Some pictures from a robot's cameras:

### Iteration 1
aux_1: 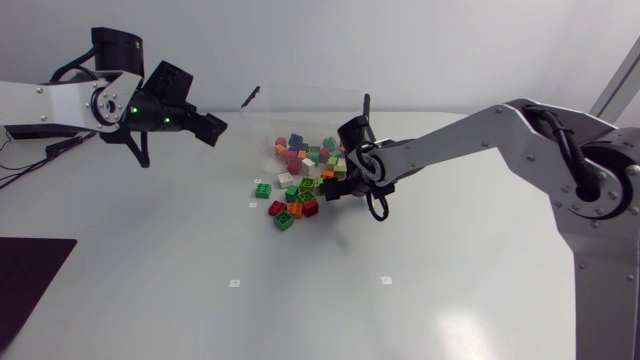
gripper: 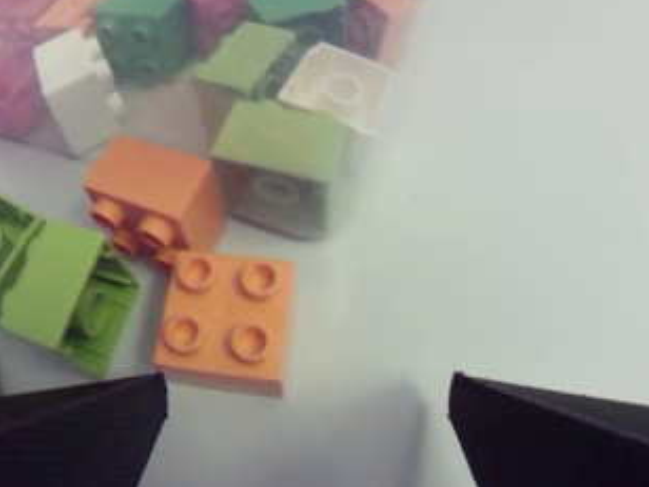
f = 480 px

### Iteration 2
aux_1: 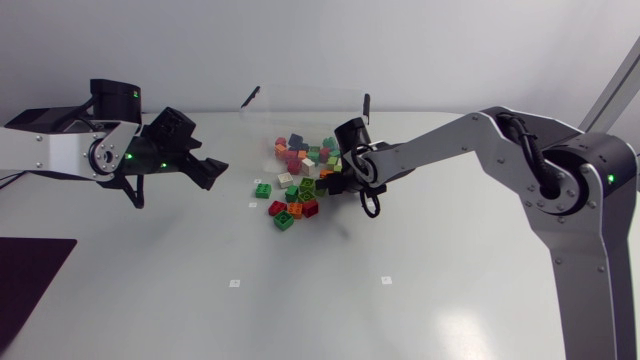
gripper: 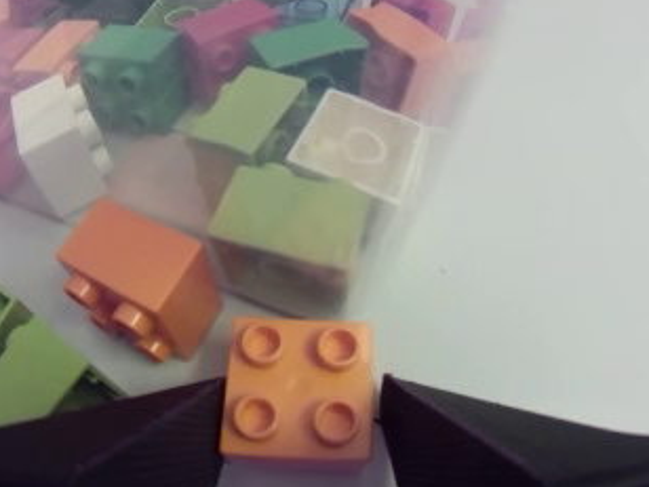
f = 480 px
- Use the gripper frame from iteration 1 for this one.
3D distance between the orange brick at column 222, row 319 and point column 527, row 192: 4in

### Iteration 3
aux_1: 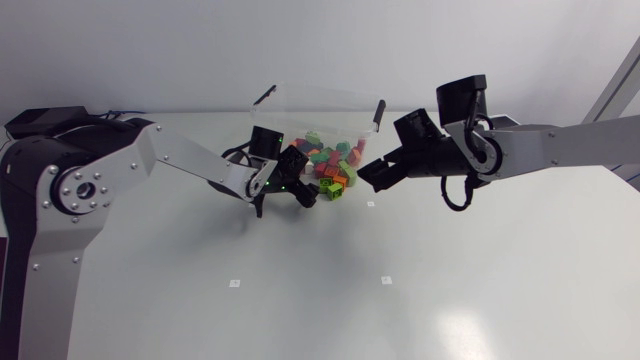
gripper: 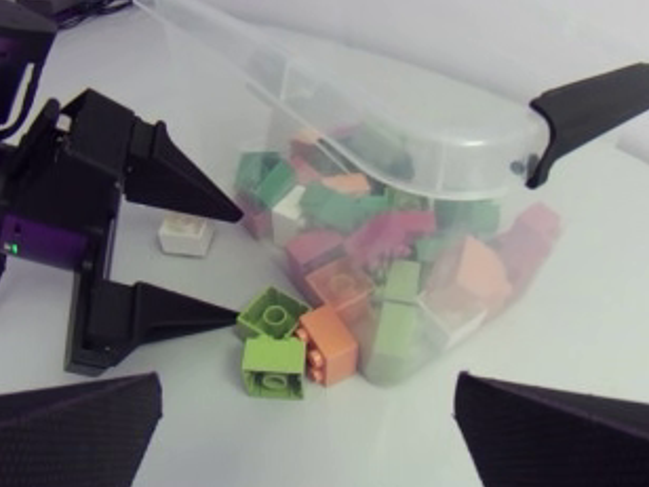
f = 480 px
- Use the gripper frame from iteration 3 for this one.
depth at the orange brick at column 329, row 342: 10in
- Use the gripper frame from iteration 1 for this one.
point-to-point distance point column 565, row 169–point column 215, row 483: 6in
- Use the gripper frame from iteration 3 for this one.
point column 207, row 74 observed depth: 10in
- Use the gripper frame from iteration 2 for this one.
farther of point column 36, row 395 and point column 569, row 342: point column 569, row 342
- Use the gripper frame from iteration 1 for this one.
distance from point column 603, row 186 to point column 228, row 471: 7in
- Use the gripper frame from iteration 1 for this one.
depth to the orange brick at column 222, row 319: 4in
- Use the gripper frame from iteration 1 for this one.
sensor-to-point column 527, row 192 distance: 6in
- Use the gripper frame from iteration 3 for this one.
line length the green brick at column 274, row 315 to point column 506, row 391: 8in
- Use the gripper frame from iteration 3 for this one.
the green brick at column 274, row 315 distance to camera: 11in
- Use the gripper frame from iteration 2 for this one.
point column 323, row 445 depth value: 4in
